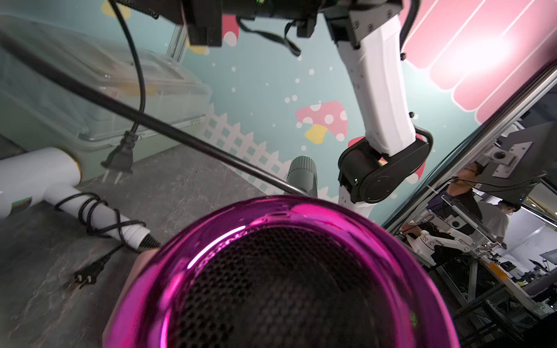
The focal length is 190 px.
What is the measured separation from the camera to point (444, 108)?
2.073 ft

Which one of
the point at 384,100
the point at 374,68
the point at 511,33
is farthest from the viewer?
the point at 511,33

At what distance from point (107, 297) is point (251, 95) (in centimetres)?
62.4

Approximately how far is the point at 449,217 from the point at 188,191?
0.98 meters

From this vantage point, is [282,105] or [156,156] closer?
[156,156]

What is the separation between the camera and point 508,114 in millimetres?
589

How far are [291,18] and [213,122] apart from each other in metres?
0.63

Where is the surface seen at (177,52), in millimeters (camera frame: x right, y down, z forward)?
(-364, -382, 683)

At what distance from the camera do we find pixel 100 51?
39.2 centimetres

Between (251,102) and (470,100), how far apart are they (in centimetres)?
71.9

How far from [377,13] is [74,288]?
0.51 m

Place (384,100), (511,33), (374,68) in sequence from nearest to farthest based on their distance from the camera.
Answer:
(374,68)
(384,100)
(511,33)

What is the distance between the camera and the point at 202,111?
26.65 inches

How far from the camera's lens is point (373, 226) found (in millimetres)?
69

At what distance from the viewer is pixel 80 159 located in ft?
1.17

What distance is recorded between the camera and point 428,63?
23.54 inches

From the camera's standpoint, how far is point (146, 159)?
0.55 meters

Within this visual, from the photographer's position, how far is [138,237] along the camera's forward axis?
343 mm

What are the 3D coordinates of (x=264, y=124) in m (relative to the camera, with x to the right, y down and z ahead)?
(-0.065, -0.158, 0.741)

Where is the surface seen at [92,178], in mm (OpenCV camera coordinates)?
(-403, 20, 413)

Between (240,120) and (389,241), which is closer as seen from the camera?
(389,241)

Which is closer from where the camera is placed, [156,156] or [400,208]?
[156,156]

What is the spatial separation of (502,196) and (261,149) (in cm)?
77.7
